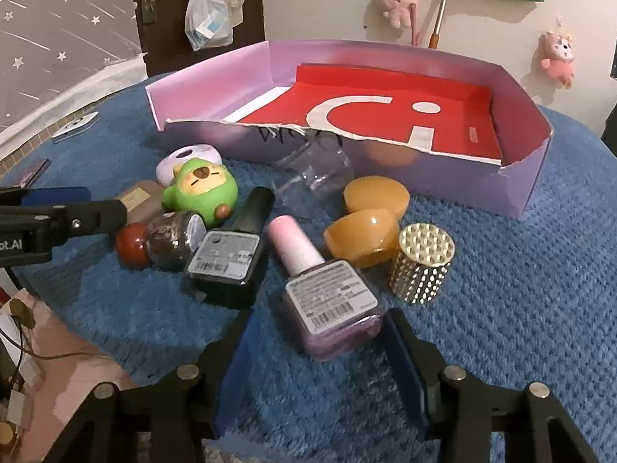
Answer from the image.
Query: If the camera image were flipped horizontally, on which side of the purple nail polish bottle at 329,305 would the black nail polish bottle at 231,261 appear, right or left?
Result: Right.
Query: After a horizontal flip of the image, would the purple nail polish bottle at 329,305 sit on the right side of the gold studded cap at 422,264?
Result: Yes.
